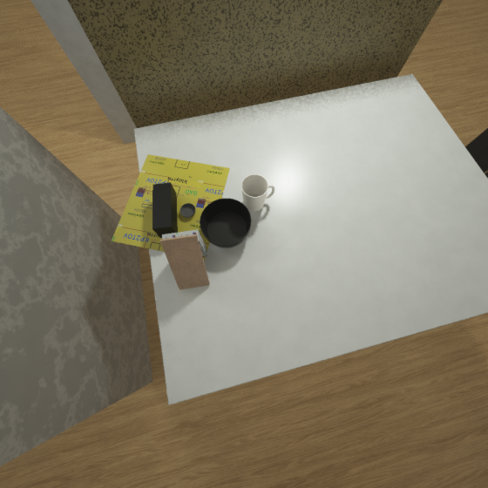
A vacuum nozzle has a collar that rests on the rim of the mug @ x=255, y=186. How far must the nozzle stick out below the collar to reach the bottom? approximately 4.1 inches
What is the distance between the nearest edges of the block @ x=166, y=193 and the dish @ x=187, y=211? approximately 0.5 inches
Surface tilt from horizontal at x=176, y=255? approximately 59°
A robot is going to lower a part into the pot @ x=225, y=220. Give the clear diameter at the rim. approximately 6.2 inches
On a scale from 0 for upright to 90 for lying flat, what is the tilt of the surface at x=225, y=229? approximately 90°
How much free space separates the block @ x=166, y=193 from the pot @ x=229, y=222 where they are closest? approximately 3.4 inches
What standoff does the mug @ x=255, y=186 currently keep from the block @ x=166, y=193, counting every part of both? approximately 9.0 inches
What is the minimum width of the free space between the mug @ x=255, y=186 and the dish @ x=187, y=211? approximately 6.5 inches
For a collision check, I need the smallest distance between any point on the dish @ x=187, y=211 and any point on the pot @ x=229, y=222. approximately 1.9 inches
